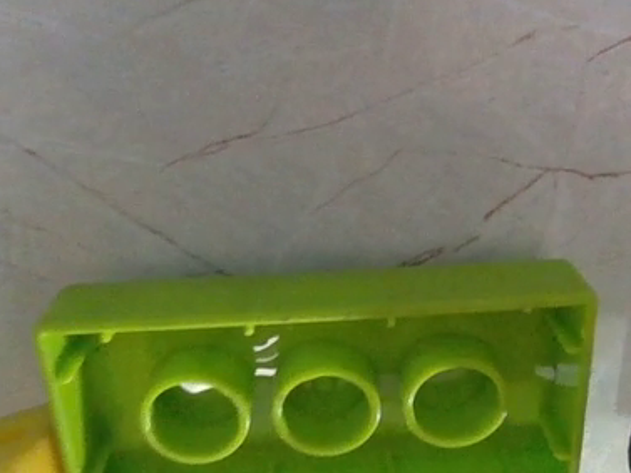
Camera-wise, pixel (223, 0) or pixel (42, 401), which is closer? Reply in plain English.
Going with pixel (223, 0).

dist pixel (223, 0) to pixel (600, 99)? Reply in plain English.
Somewhere around 4.7 cm.

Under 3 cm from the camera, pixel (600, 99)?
No.

